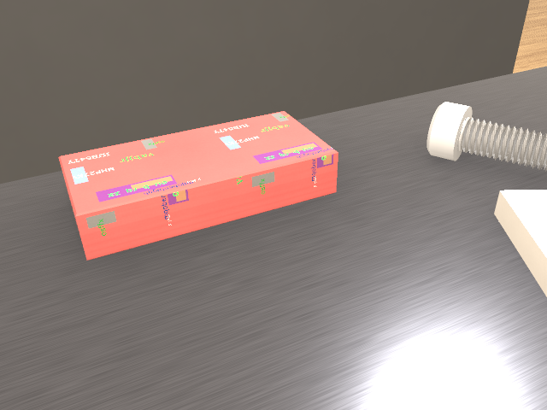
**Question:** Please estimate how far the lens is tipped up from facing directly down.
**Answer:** ~57 deg

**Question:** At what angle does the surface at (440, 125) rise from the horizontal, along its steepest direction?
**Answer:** ~60 deg

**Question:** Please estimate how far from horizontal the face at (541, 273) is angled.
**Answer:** ~90 deg

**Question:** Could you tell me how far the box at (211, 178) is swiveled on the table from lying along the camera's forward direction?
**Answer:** ~65 deg

